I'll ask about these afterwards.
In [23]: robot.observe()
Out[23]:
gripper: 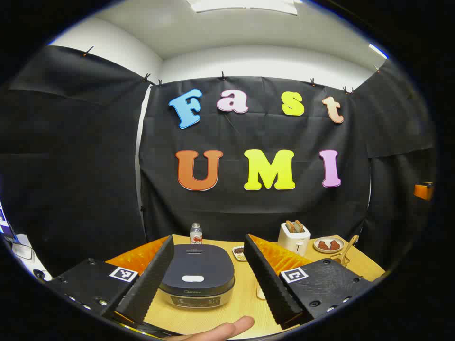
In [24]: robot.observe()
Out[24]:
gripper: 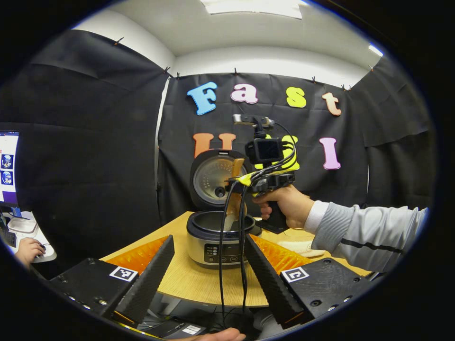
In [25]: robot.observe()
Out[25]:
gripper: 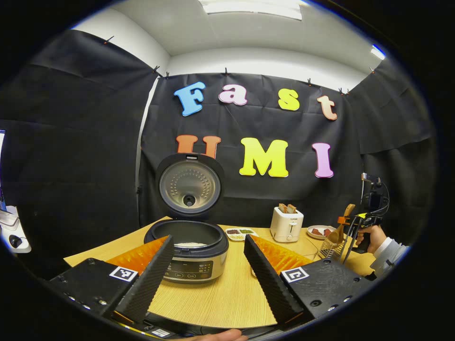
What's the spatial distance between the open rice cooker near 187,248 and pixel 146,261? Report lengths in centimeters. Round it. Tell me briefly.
Roughly 24 centimeters.
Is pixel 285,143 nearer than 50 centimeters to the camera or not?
Nope
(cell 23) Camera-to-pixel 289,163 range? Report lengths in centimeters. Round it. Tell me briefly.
98 centimeters, roughly.
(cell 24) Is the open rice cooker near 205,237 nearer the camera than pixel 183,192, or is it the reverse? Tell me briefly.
I'd say the open rice cooker near 205,237.
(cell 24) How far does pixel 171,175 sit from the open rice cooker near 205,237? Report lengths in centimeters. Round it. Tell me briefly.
Around 87 centimeters.
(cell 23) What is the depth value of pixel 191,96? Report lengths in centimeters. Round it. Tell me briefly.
It's roughly 102 centimeters from the lens.
